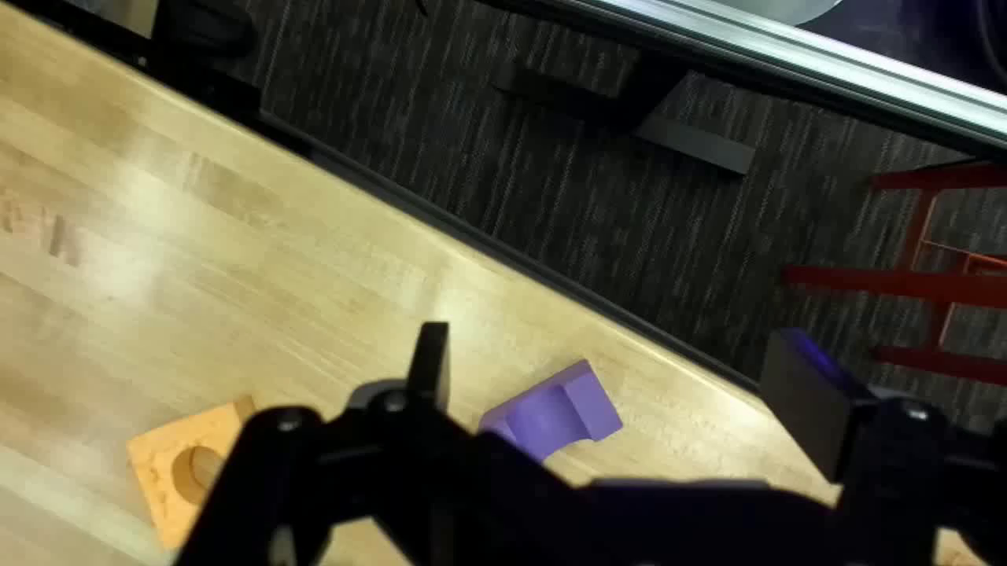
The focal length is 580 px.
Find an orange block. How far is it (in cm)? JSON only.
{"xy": [166, 449], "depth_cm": 36.1}
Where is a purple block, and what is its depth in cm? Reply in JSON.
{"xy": [561, 413], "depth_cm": 34.1}
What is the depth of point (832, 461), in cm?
12.8
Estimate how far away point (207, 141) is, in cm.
37.2
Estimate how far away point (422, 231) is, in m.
0.366
